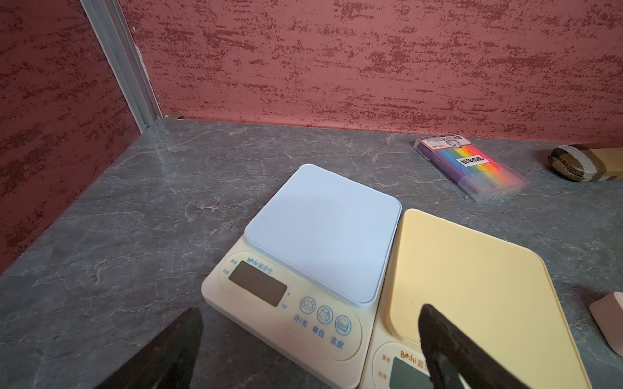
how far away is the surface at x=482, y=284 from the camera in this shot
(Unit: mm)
180 millimetres

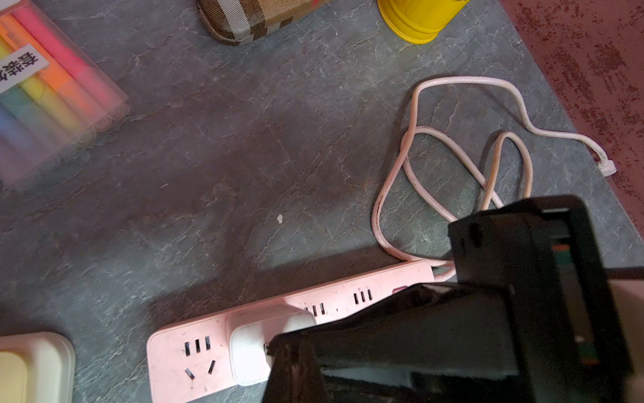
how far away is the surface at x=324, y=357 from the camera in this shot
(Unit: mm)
96 millimetres

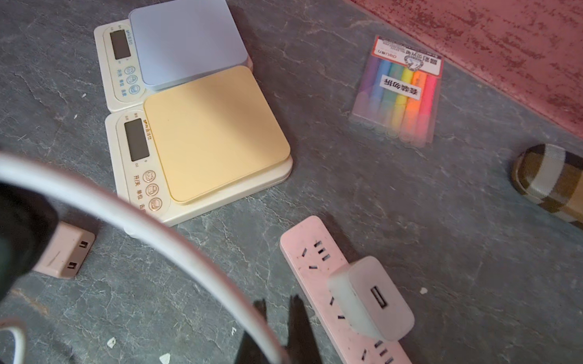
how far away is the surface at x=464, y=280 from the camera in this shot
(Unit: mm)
280 millimetres

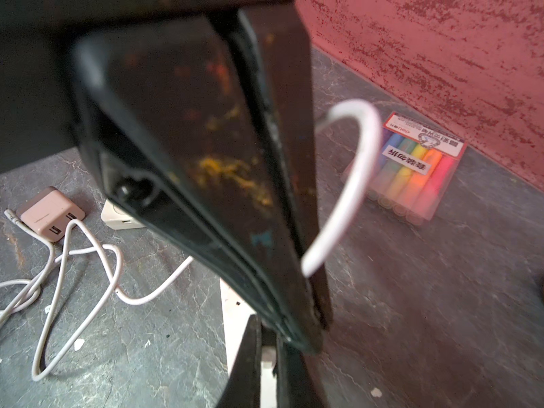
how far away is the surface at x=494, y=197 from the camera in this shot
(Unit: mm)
266 millimetres

